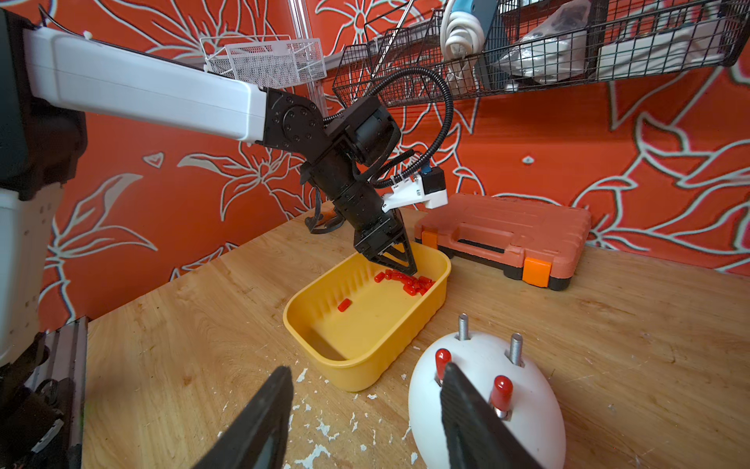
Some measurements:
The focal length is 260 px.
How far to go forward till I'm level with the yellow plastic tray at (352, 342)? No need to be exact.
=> 21 cm
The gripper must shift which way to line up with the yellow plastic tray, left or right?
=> left
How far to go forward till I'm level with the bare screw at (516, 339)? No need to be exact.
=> 8 cm
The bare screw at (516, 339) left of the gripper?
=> no
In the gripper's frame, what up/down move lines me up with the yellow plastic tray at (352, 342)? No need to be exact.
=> down by 22 cm
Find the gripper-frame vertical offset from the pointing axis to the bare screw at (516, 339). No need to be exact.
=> down by 7 cm
